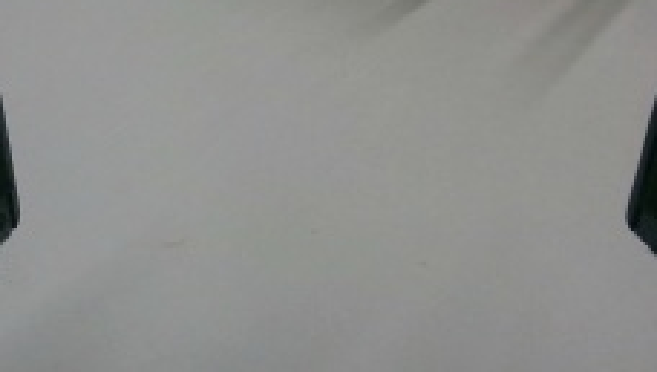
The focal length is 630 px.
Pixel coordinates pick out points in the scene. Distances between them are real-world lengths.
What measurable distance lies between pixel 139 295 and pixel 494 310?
93mm

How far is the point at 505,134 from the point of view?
0.737 ft

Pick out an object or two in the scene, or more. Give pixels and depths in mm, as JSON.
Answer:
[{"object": "white table", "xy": [272, 211], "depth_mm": 192}]

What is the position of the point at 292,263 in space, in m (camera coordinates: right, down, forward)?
(-0.010, 0.021, 0.178)

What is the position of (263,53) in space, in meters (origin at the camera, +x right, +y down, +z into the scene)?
(-0.027, -0.055, 0.256)

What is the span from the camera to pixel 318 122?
0.735ft

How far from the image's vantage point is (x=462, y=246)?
0.19m

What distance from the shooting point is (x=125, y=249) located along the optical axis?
17.8cm

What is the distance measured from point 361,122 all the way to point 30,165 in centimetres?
11.5

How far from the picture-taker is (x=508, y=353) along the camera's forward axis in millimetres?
162

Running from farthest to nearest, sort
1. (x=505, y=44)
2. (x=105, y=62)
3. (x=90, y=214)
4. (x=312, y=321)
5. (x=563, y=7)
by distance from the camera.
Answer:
(x=563, y=7) > (x=505, y=44) > (x=105, y=62) > (x=90, y=214) > (x=312, y=321)

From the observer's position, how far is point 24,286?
166 mm

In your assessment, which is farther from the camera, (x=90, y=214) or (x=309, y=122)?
(x=309, y=122)

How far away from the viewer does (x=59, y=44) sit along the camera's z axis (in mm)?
254

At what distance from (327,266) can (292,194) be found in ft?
0.10

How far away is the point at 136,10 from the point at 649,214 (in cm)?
24.6

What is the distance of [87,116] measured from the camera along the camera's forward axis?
220mm

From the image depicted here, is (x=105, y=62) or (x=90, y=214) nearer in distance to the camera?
(x=90, y=214)
